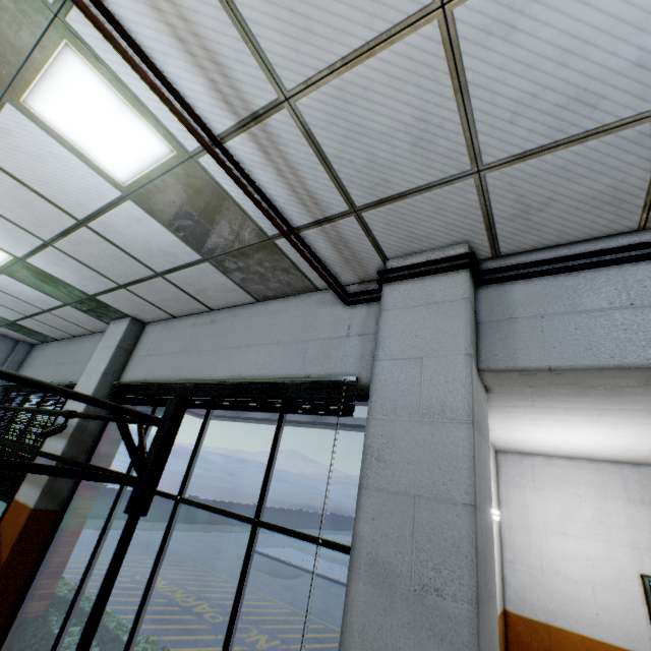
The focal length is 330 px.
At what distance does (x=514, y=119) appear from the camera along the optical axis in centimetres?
177

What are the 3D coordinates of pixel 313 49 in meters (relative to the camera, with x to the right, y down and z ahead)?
(-0.06, -1.40, 1.65)

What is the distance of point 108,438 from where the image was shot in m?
4.84

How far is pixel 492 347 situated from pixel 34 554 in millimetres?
5760

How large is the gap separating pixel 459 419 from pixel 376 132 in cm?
182

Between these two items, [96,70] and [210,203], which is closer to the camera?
[96,70]

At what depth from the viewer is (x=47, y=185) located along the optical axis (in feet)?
9.53

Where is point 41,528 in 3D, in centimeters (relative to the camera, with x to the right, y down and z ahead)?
(-359, 256, 411)

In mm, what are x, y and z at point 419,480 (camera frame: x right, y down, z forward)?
(566, 933, 1957)

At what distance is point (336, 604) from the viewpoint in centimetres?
1080

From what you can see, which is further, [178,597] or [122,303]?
[178,597]

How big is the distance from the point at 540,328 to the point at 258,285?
9.02 ft

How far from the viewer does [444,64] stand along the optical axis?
63.3 inches

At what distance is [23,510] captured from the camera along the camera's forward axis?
4156 mm

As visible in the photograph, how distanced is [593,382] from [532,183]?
1364 mm

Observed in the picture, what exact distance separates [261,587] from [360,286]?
12.3m

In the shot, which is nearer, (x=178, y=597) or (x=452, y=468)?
(x=452, y=468)

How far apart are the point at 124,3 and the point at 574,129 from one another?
2412mm

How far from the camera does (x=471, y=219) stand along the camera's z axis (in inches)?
94.3

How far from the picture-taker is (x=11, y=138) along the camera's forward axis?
8.24ft

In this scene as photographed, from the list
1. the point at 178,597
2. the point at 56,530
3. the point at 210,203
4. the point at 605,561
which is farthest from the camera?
the point at 178,597

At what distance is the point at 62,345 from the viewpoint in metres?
7.13

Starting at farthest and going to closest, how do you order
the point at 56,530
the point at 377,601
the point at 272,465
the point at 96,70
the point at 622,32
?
the point at 56,530 > the point at 272,465 > the point at 96,70 > the point at 377,601 > the point at 622,32
